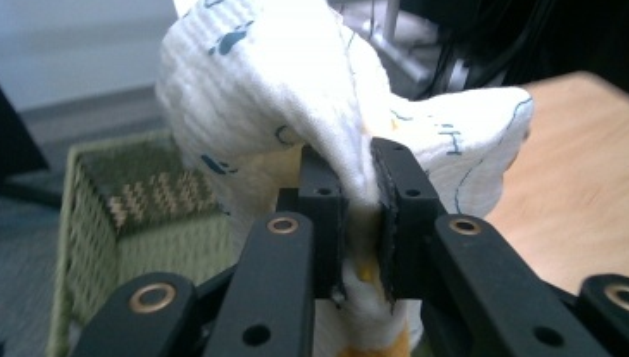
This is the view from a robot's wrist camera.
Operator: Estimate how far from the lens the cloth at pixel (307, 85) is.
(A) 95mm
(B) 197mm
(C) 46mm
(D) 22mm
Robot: A
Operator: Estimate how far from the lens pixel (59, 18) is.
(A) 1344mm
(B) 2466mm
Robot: A
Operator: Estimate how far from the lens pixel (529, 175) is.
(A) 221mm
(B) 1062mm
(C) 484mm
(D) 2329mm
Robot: C
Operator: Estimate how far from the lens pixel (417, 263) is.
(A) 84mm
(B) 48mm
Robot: A
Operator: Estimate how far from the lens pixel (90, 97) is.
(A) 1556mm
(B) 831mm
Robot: A
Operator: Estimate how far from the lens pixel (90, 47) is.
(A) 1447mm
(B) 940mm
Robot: A
